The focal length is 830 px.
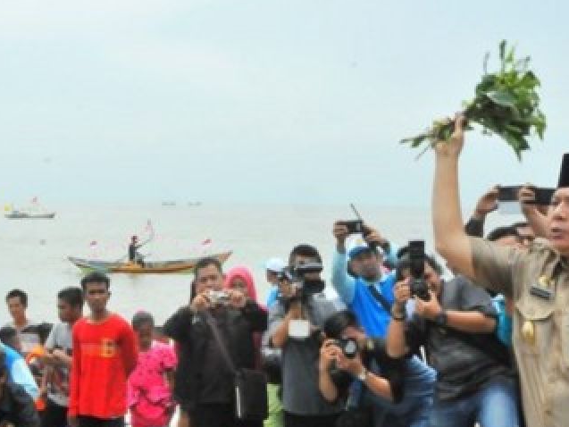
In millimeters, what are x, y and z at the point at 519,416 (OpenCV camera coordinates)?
(1447, 1256, 5162)

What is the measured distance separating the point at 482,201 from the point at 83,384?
3.58 meters

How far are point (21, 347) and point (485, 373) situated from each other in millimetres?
4720

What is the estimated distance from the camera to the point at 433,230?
305 centimetres

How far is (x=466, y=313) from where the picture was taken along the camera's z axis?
5.09 metres

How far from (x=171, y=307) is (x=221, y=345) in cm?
2451

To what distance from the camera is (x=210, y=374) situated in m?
6.10

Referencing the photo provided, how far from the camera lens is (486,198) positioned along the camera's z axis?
14.5 feet

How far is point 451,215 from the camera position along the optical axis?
3043mm

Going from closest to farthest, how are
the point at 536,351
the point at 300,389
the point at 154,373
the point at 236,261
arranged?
1. the point at 536,351
2. the point at 300,389
3. the point at 154,373
4. the point at 236,261

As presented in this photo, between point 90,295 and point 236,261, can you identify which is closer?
point 90,295

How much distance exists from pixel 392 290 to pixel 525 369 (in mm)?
3467

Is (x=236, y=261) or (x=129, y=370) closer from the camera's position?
(x=129, y=370)

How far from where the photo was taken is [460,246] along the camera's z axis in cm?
308

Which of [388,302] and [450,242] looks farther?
[388,302]

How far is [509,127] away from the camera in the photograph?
132 inches

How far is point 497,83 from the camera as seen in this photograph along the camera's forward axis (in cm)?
336

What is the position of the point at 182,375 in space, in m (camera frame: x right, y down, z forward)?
(-0.77, 1.22, 6.18)

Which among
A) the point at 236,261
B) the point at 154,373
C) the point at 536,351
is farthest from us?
the point at 236,261

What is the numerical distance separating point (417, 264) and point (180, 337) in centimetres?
213

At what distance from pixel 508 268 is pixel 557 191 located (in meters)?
0.35

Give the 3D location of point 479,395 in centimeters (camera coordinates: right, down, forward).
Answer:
(120, 112, 516)

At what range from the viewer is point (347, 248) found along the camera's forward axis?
6318mm
